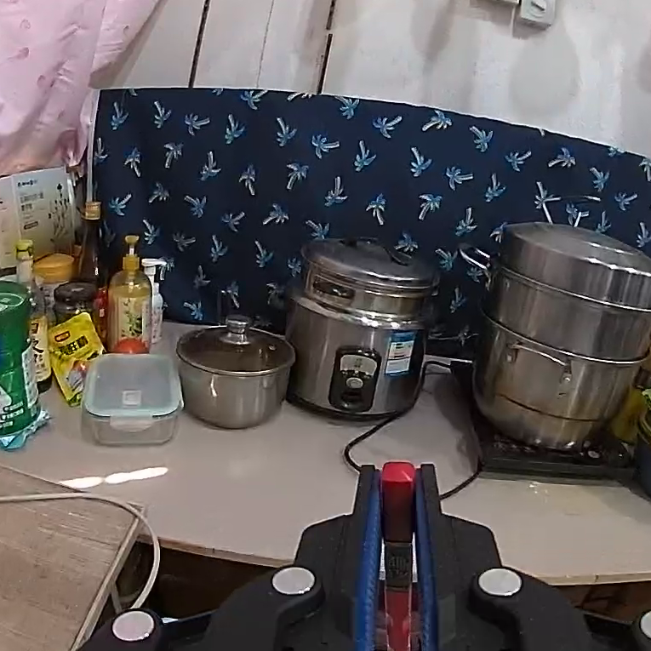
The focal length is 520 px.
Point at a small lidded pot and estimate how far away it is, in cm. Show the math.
Position in the image: (236, 370)
Edge pixels: (229, 316), (247, 428)
Span in pixels = √((247 − 229)² + (428 − 316)²) = 113 px
True span ≈ 17.4 cm
Distance = focal length × true span / span in pixels = 520 × 17.4 / 113 = 80.1 cm
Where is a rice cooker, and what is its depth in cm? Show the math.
Position in the image: (358, 328)
Edge pixels: (286, 320), (426, 341)
Span in pixels = √((426 − 286)² + (341 − 320)²) = 142 px
True span ≈ 22.8 cm
Distance = focal length × true span / span in pixels = 520 × 22.8 / 142 = 83.5 cm
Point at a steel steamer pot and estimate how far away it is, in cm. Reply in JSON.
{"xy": [567, 336], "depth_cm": 71.7}
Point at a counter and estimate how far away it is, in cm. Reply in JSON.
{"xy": [311, 472], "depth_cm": 70.8}
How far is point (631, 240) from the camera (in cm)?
105.2
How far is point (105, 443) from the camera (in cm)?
64.4
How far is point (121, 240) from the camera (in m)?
0.998
